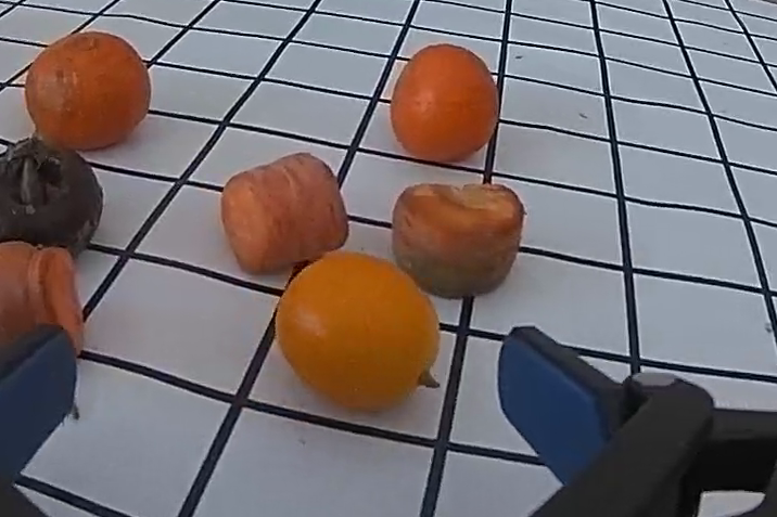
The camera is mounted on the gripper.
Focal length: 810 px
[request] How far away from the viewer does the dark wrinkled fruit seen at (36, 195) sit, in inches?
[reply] 8.2 in
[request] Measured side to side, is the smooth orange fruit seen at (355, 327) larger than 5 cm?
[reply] No
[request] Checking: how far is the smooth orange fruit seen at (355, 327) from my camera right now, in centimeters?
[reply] 16.6 cm
